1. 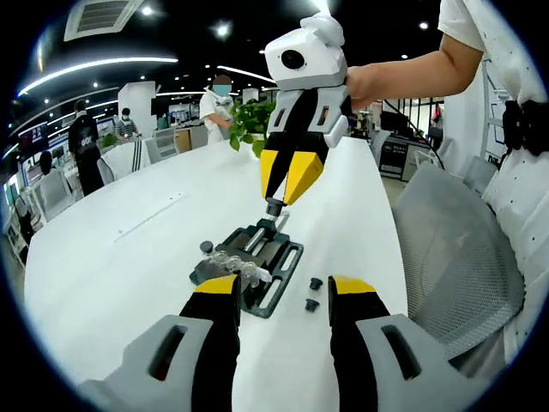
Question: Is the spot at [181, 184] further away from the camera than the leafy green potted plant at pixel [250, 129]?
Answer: no

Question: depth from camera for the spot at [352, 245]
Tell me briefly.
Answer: Estimated at 310 mm.

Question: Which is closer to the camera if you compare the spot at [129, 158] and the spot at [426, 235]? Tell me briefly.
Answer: Going with the spot at [426, 235].

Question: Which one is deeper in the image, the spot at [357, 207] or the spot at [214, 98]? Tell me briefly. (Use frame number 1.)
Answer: The spot at [214, 98], by depth.

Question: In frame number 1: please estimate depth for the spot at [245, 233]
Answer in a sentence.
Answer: That's 317 mm.

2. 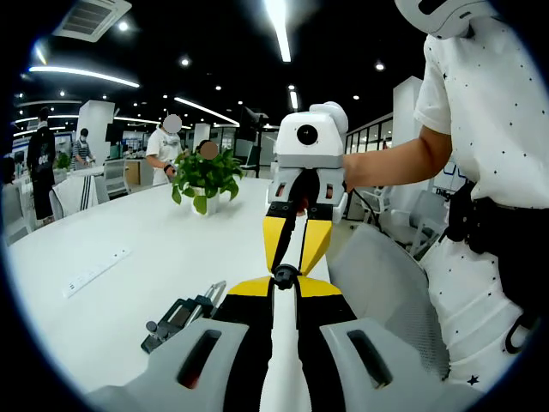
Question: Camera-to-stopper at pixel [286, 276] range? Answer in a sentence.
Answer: I'd say 115 mm.

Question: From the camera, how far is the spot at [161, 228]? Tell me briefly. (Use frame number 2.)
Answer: Approximately 577 mm.

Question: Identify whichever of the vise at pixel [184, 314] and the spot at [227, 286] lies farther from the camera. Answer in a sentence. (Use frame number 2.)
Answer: That would be the spot at [227, 286].

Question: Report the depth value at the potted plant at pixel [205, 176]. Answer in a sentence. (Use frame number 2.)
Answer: I'd say 715 mm.

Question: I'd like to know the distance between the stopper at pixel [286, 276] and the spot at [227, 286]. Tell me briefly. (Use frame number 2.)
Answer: About 320 mm apart.

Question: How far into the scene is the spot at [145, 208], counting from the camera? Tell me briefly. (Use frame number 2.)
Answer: About 740 mm from the camera.

